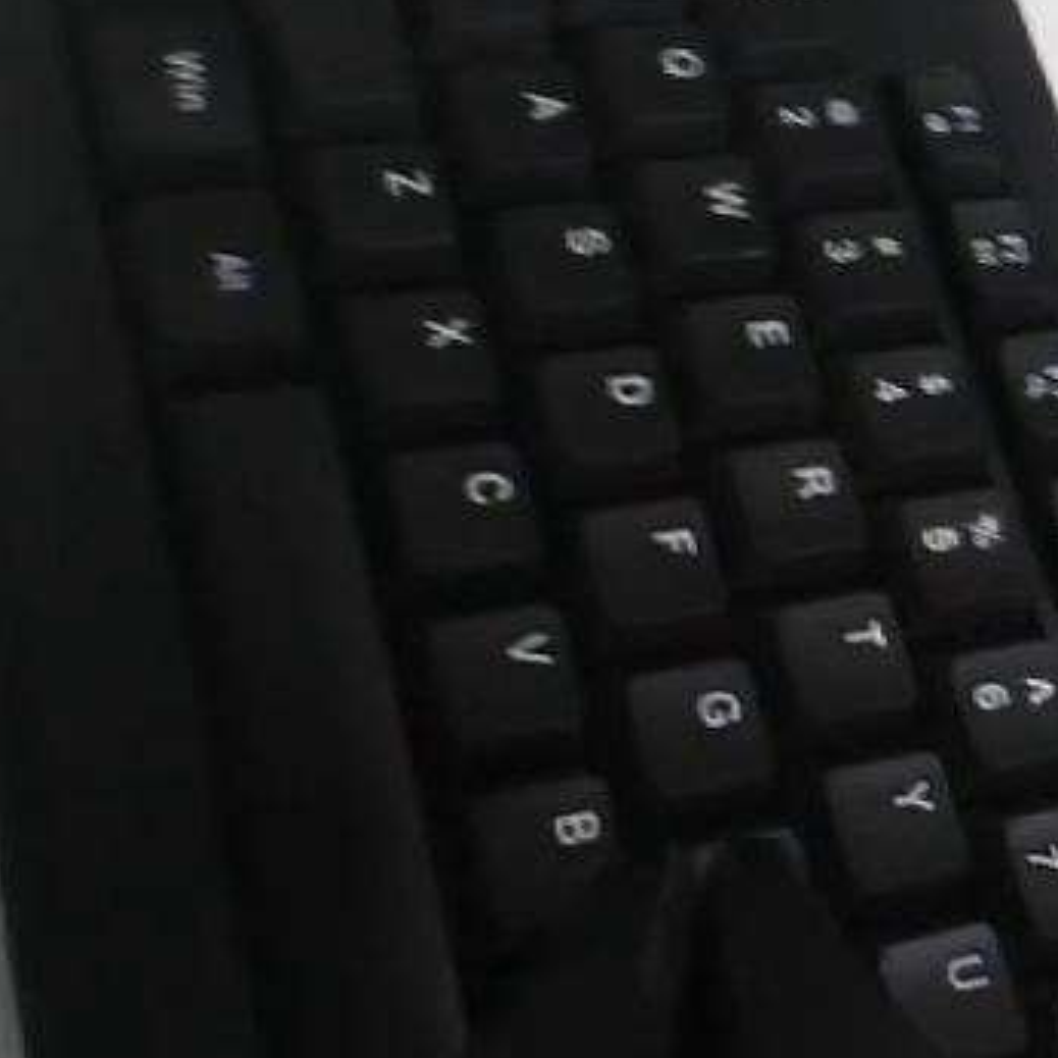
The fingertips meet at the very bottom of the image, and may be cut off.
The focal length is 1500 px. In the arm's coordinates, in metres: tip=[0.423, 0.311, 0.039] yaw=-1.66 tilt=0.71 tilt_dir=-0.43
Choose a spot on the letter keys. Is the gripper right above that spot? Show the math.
Letter keys: pixel (713, 713)
Going straight down, the gripper lands at: (599, 1035)
Gap right in the image ≈ 0.012 m
Gap up in the image ≈ 0.034 m
Image right, in the arm's axes = (cos(yaw), sin(yaw)) = (cos(-1.66), sin(-1.66)) = (-0.089, -0.996)
Image up, in the arm's axes = (-sin(yaw), cos(yaw)) = (0.996, -0.089)
Move = gap right * image right + gap up * image up = 0.012 * (-0.089, -0.996) + 0.034 * (0.996, -0.089) = (0.033, -0.015) m
Goal = tip + move = (0.423, 0.311) + (0.033, -0.015) = (0.456, 0.296) m
Length of the move = sqrt(0.033^2 + (-0.015)^2) = 0.036 m
Lined up (within 0.02 m)? 0.036 >= 0.02, so no
